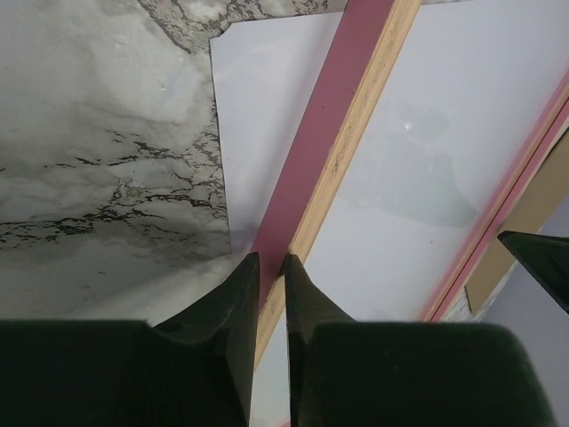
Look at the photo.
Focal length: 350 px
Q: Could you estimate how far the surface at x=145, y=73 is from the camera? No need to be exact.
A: 10 centimetres
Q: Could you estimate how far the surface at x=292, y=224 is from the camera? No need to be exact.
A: 15 centimetres
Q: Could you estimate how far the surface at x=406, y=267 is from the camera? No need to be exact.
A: 31 centimetres
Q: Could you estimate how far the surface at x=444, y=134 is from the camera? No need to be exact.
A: 23 centimetres
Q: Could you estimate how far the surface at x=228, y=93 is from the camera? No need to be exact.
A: 12 centimetres
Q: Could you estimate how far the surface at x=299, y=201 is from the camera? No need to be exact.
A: 14 centimetres
